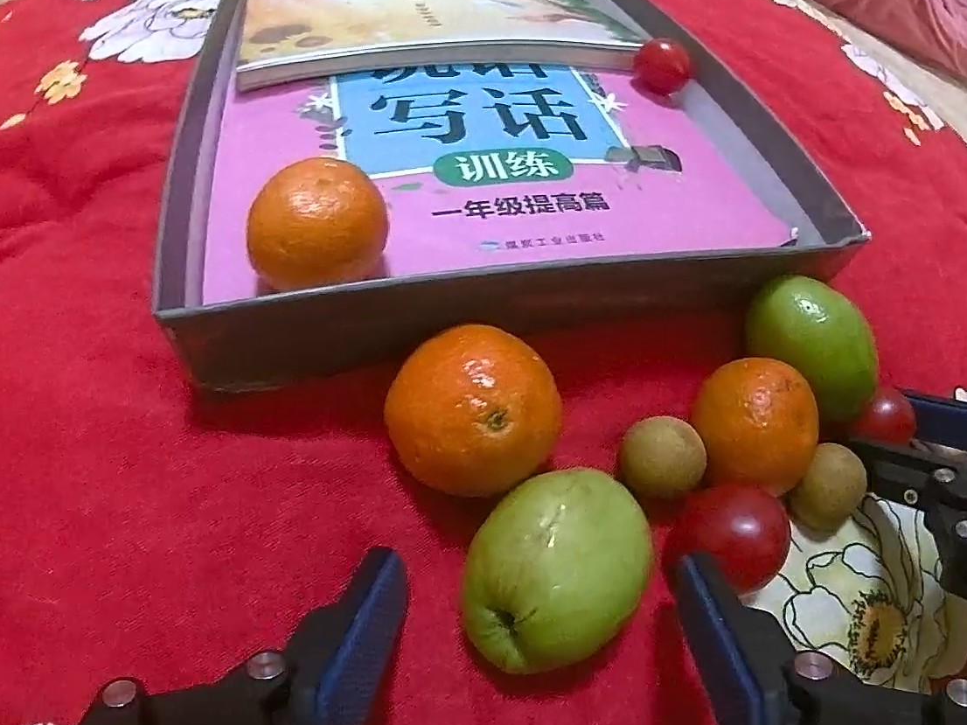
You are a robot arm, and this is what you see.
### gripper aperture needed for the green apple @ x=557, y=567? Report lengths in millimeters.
48 millimeters

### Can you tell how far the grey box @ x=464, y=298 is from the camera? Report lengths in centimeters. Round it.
12 centimeters

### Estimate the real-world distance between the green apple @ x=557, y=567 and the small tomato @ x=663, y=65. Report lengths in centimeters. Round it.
24 centimeters

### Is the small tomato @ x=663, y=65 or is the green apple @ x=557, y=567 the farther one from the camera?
the small tomato

